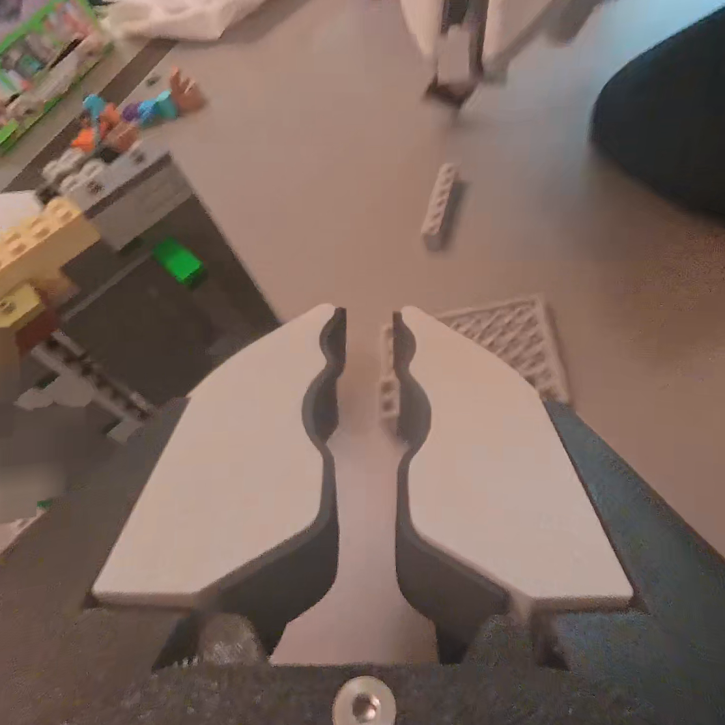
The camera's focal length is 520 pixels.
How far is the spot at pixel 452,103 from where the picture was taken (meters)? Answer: About 0.299 meters
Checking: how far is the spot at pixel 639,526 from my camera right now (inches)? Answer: About 2.8 inches
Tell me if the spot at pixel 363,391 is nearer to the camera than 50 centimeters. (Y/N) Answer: Y
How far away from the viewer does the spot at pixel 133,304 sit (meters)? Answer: About 0.186 meters
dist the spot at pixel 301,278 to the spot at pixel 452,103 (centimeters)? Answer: About 14.2 centimeters
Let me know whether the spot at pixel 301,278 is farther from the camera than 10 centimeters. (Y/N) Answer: Y
